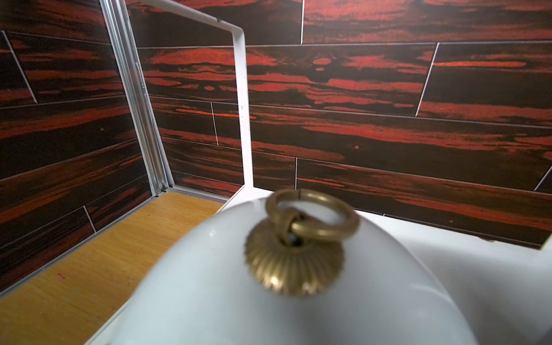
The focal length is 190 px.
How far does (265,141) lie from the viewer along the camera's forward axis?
18.54 inches

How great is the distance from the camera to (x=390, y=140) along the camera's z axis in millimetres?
385

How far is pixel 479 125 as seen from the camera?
1.081 feet

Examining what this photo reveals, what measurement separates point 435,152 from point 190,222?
55.8 cm

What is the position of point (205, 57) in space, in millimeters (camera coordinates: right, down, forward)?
(-168, -239, 435)

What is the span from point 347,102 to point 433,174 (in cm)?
22.0

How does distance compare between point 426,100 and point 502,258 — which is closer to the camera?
point 502,258

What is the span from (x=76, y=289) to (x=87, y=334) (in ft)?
0.321

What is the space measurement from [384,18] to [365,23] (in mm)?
28

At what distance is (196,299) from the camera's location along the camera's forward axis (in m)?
0.062

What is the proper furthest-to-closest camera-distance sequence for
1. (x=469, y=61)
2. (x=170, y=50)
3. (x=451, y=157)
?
(x=170, y=50), (x=451, y=157), (x=469, y=61)

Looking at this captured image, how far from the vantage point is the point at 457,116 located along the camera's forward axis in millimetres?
334

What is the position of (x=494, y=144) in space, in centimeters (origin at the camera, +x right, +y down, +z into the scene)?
(37.3, -4.2, 33.4)

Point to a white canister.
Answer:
[209,283]

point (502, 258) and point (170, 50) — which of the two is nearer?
point (502, 258)

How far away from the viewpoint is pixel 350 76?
0.359 meters

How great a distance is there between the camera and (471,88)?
31.4 cm

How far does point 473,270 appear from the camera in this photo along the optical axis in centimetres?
14.4
